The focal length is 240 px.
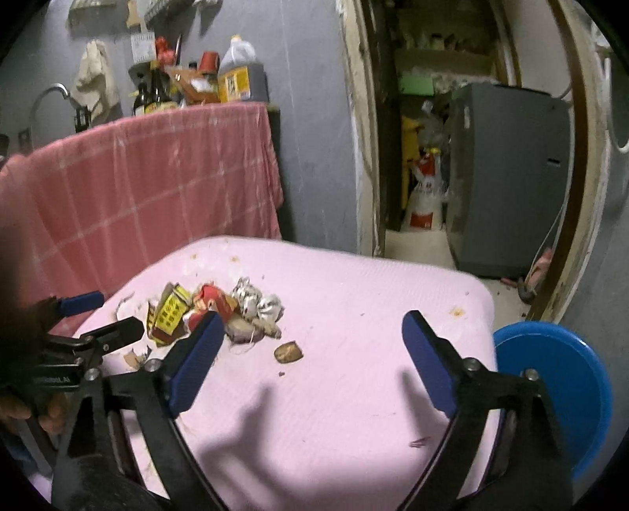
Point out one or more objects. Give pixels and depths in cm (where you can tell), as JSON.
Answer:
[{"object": "blue round bin", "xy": [558, 389]}, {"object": "yellow wrapper", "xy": [169, 317], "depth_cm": 18.9}, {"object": "table", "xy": [354, 413], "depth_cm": 12.5}, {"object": "grey appliance", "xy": [507, 177], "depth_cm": 66.9}]

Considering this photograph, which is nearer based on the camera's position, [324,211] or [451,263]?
[324,211]

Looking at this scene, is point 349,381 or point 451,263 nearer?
point 349,381

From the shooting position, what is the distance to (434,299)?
0.21 m

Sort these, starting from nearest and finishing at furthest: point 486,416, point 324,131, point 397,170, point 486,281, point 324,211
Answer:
point 486,416, point 324,131, point 324,211, point 486,281, point 397,170

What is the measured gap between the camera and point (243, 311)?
0.693 ft

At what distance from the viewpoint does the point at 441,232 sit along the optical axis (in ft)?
4.49

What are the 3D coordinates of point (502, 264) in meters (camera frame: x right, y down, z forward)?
(0.869, 0.065, 0.838)

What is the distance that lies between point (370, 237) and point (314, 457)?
0.64 m

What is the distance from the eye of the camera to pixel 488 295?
209mm

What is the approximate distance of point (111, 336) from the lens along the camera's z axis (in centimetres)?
11.2

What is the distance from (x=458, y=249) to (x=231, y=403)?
1.10 meters

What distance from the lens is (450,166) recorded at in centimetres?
123.3

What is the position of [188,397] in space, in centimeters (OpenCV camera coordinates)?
(-4.3, 5.2, 6.6)

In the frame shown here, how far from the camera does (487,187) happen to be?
731 mm

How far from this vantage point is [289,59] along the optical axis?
0.51 meters

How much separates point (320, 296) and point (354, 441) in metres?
0.15

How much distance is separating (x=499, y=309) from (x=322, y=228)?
806 millimetres
